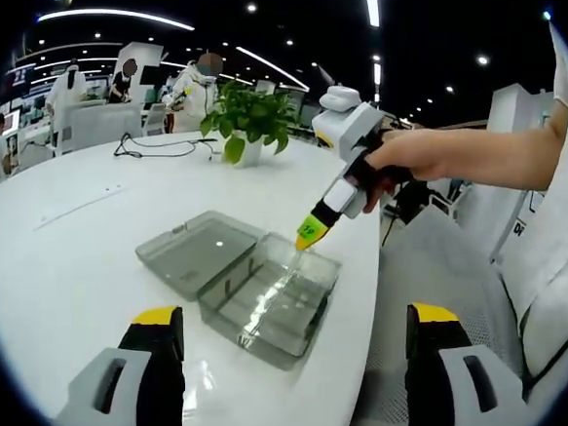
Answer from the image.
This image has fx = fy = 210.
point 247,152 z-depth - 691mm.
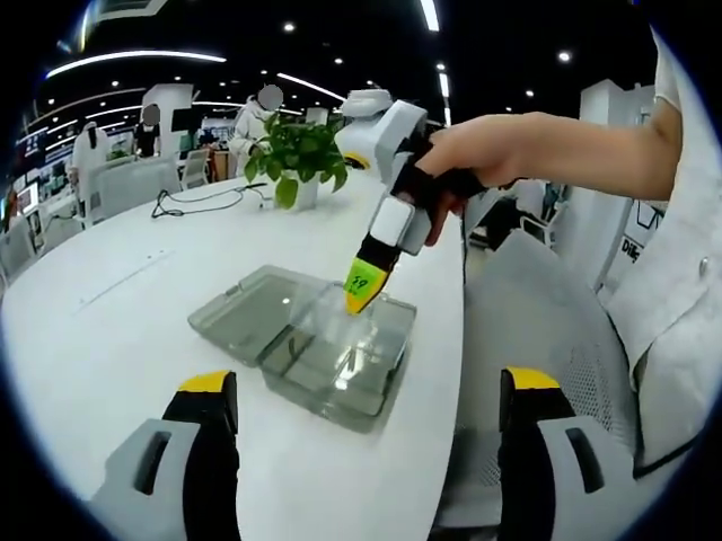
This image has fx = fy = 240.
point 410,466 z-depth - 154mm.
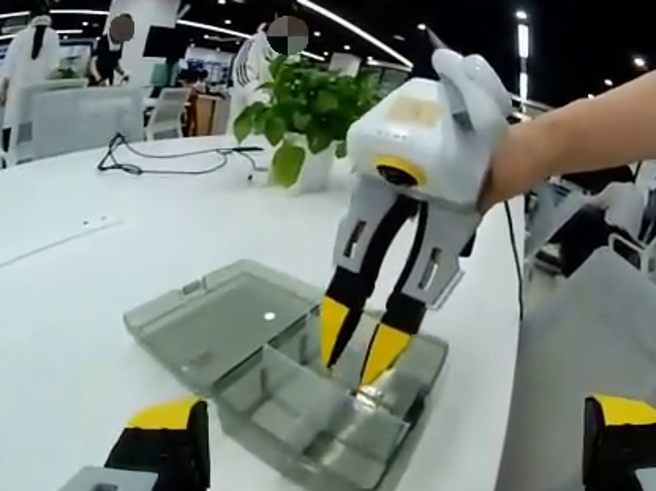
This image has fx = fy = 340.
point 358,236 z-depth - 217mm.
